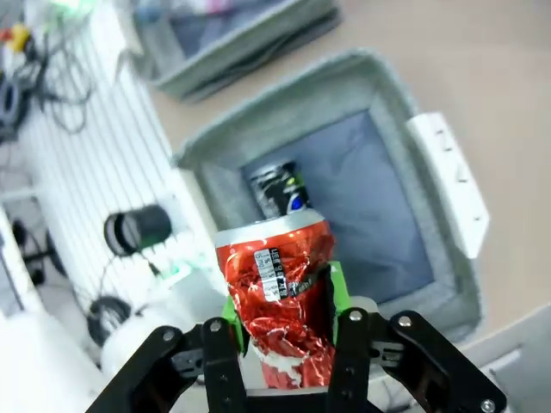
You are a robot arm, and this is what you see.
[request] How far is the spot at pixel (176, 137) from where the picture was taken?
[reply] 379 millimetres
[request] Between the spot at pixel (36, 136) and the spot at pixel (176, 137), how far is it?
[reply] 546 millimetres
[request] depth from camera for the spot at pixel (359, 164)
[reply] 330 millimetres
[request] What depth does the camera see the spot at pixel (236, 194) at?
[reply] 355 millimetres
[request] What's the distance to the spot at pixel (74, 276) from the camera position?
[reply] 648 millimetres
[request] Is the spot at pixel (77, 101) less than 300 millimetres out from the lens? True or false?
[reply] false
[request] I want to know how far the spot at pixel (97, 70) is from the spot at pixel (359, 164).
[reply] 576 millimetres
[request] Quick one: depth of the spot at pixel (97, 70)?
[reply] 546 millimetres
